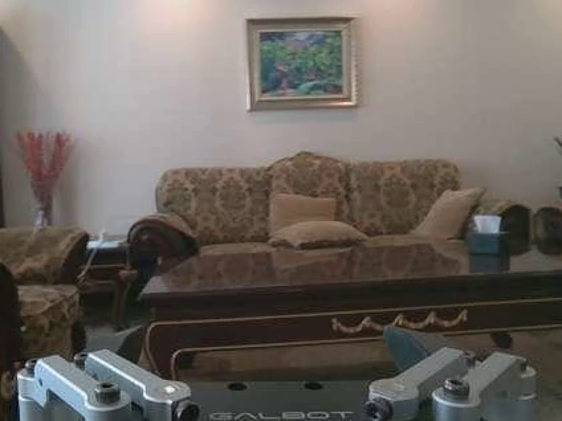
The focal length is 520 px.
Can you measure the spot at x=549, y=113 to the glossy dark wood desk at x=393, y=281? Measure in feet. 9.9 feet
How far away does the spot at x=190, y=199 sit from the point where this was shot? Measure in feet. 11.3 feet
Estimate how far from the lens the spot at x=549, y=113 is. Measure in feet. 13.4 feet
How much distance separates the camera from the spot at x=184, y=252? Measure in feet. 9.5 feet
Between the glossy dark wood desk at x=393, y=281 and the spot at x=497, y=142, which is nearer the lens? The glossy dark wood desk at x=393, y=281
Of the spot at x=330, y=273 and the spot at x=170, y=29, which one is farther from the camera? The spot at x=170, y=29
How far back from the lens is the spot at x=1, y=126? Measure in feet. 11.7 feet
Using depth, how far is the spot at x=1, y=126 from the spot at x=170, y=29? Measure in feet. 4.6 feet
